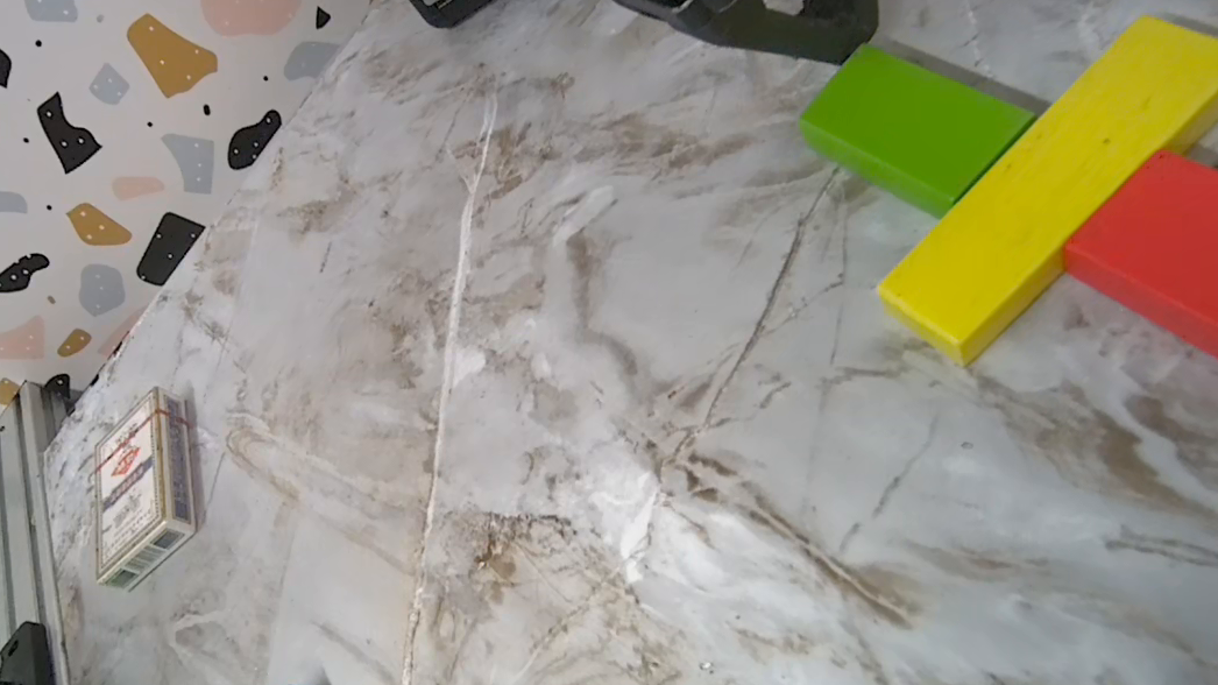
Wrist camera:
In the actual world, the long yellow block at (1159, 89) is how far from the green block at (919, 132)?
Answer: 5.3 cm
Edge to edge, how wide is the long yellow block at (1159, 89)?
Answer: 2.7 cm
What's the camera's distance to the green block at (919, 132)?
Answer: 22.7 cm
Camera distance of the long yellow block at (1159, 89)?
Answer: 19.4 cm
